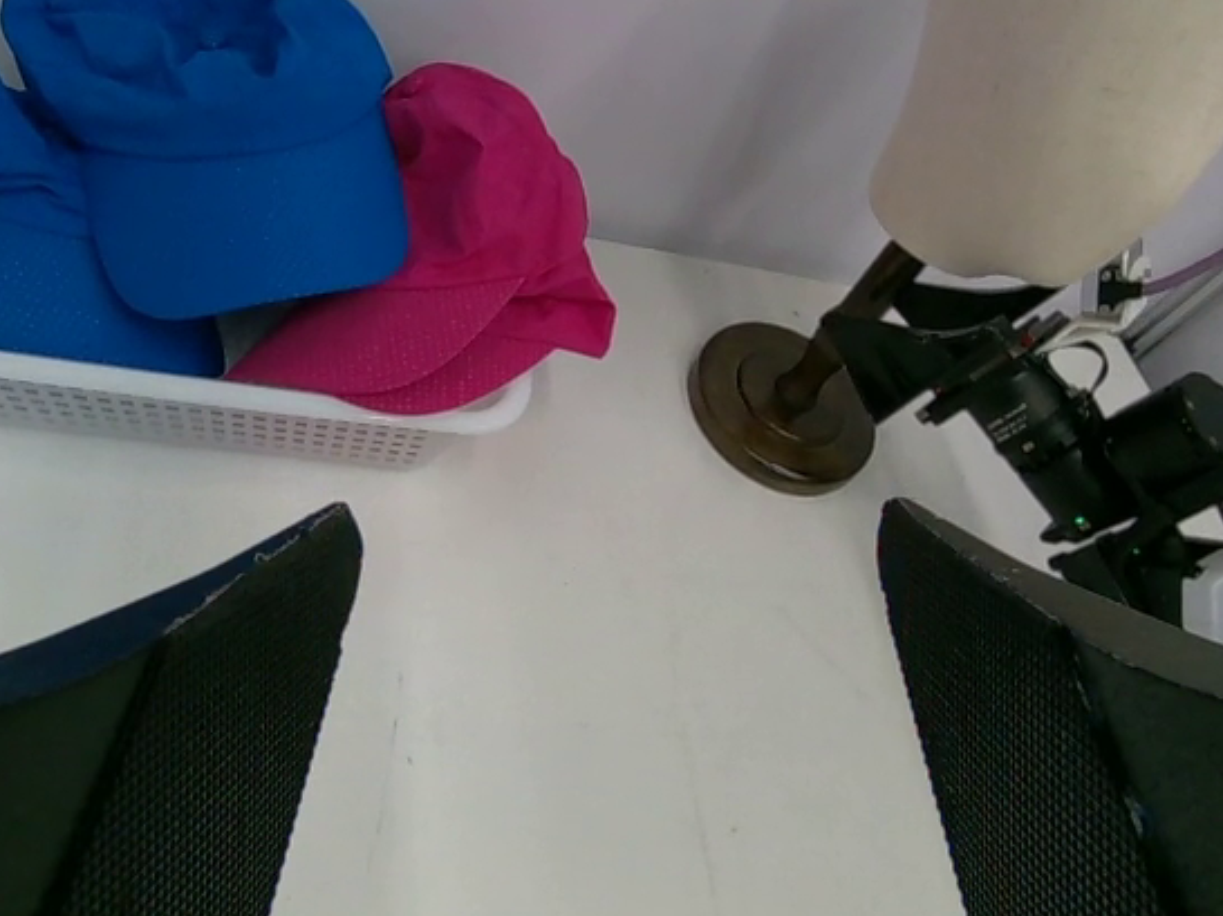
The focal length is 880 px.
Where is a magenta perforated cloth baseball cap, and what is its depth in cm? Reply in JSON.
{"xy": [496, 287], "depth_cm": 47.7}
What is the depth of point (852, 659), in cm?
58.5
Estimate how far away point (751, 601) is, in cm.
58.5
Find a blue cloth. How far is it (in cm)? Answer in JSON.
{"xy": [218, 79], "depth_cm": 43.9}
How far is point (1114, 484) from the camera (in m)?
0.509
